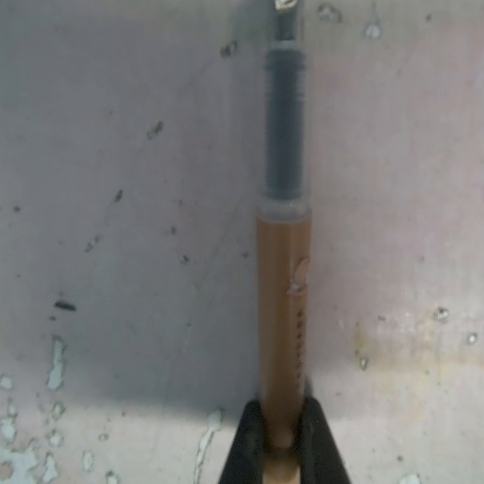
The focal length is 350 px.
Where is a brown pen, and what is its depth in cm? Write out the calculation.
Location: (284, 204)
Endpoints: (257, 215), (310, 215)
Size in the image = 310 - 257 = 53 px
Actual size ≈ 1.1 cm
Distance from the camera = focal length × actual size / size in the image = 350 × 1.1 / 53 = 7.3 cm
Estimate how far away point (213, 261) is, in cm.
8.1
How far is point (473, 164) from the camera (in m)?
0.07
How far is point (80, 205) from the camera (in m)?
0.08
